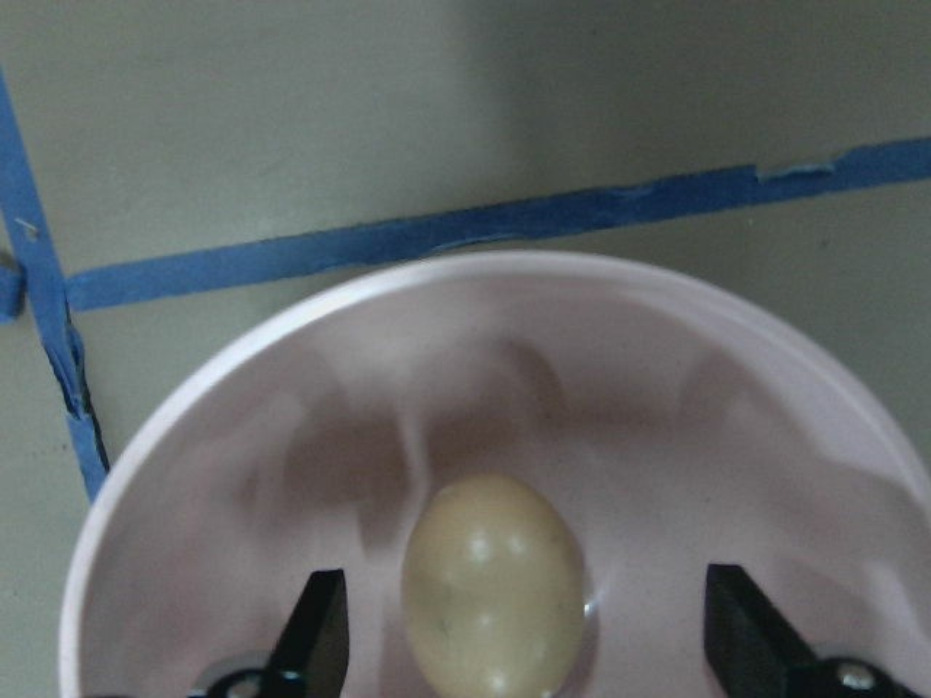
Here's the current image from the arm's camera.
The egg @ (492,595) is located 0.02 m from the end effector's fingertips.
